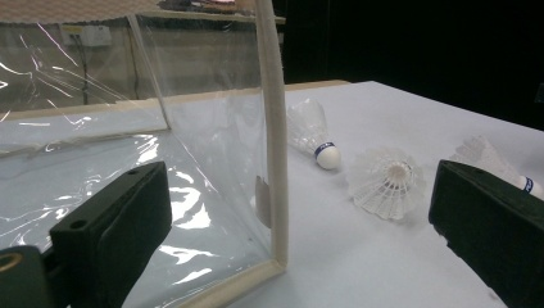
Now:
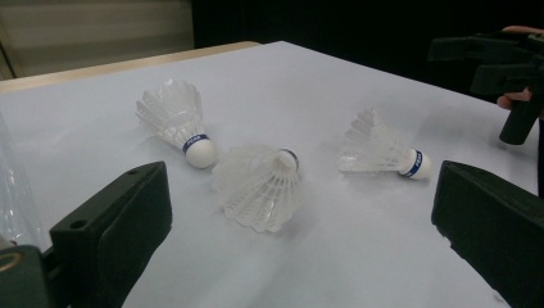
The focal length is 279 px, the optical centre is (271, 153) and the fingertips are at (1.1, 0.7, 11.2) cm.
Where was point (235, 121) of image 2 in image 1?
[346, 139]
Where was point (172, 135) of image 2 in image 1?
[306, 141]
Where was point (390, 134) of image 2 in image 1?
[500, 157]
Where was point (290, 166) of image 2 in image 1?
[406, 174]
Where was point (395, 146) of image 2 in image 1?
[505, 169]
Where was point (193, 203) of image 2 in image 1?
[326, 191]
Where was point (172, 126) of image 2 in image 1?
[308, 134]
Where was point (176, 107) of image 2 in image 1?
[312, 119]
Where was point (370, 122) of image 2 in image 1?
[478, 147]
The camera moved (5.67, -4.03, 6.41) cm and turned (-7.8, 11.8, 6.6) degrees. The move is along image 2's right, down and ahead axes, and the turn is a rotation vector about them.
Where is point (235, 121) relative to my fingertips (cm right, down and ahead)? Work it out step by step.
Same point in image 1: (346, 139)
Lens distortion: small
Without the rotation = (346, 139) rotated by (7.8, -11.8, -6.6) degrees = (283, 96)
Parallax in x = 283 − 235 = 48 px
Pixels from centre = 283 − 271 = 12 px
Depth = (focal length × move right − pixels from centre × move ahead) ÷ parallax = (279 × 5.67 − 12 × 6.41) ÷ 48 = (1581.93 − 76.92) ÷ 48 = 1505.01 ÷ 48 = 31.4 cm
Right of the camera = (x − centre x) × depth ÷ focal length = (235 − 271) × 31.4 ÷ 279 = -4.1 cm
Down from the camera = (y − centre y) × depth ÷ focal length = (121 − 153) × 31.4 ÷ 279 = -3.6 cm
Offset = (right, down, depth) − fingertips = (-4.1, -3.6, 31.4) − (1.1, 0.7, 11.2) = (-5.2, -4.3, 20.2) cm
Would closing now pinch that exact spot? no
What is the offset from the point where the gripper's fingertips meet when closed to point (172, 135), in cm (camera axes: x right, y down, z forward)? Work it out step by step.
Same point in image 1: (306, 141)
Lens distortion: small
Without the rotation = (306, 141) rotated by (7.8, -11.8, -6.6) degrees = (245, 102)
Parallax in x = 245 − 172 = 73 px
Pixels from centre = 245 − 271 = -26 px
Depth = (focal length × move right − pixels from centre × move ahead) ÷ parallax = (279 × 5.67 − (-26) × 6.41) ÷ 73 = (1581.93 − (-166.66)) ÷ 73 = 1748.59 ÷ 73 = 24.0 cm
Right of the camera = (x − centre x) × depth ÷ focal length = (172 − 271) × 24.0 ÷ 279 = -8.5 cm
Down from the camera = (y − centre y) × depth ÷ focal length = (135 − 153) × 24.0 ÷ 279 = -1.5 cm
Offset = (right, down, depth) − fingertips = (-8.5, -1.5, 24.0) − (1.1, 0.7, 11.2) = (-9.6, -2.2, 12.8) cm
Would closing now pinch that exact spot? no
